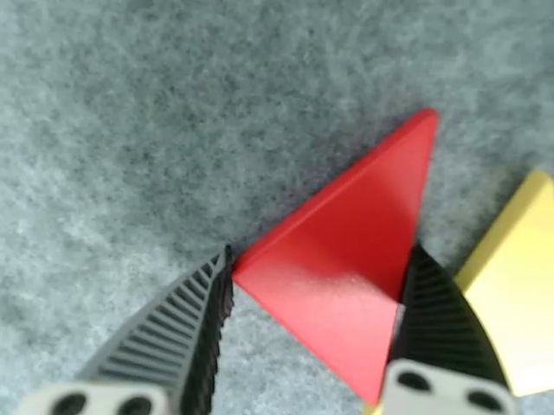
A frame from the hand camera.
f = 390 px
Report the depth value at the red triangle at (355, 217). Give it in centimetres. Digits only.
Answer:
11.9
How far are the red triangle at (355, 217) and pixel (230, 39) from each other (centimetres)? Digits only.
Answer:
6.4
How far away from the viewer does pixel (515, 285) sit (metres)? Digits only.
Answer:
0.122
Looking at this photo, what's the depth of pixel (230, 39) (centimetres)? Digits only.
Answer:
11.5
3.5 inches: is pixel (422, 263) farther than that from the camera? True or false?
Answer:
True.
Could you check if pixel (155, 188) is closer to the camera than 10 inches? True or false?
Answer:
True.
